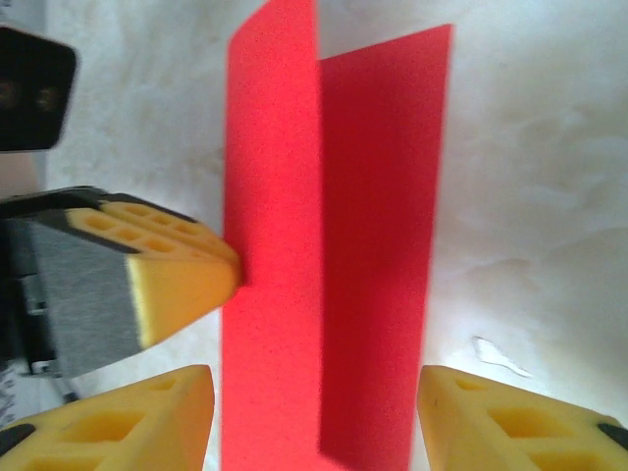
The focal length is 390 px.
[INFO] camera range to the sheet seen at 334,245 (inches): 7
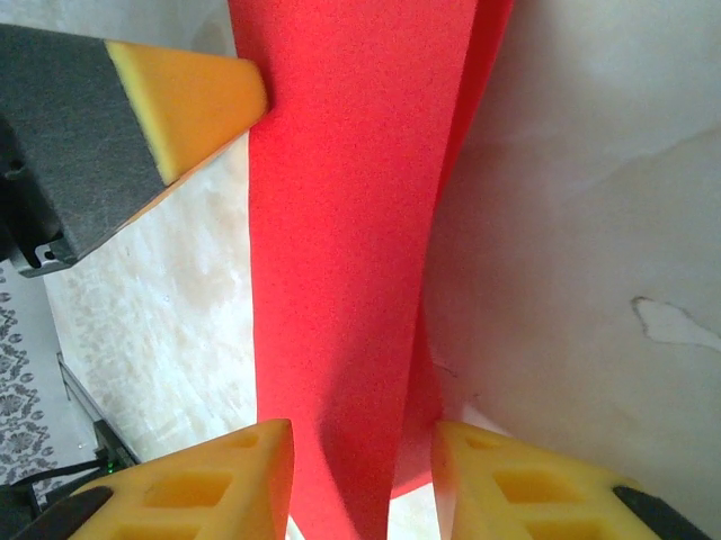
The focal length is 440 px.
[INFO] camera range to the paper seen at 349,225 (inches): 4
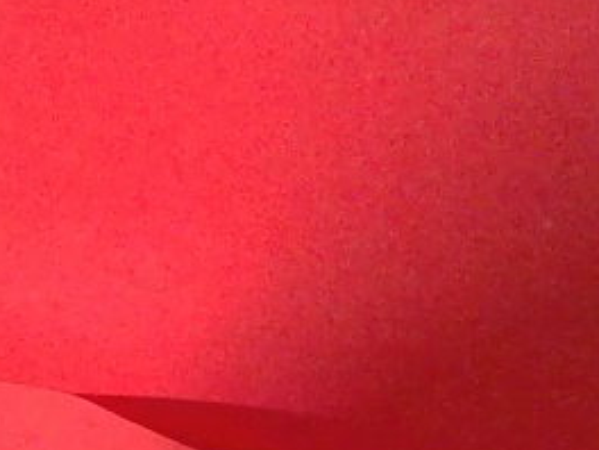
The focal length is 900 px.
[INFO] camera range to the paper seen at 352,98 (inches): 3
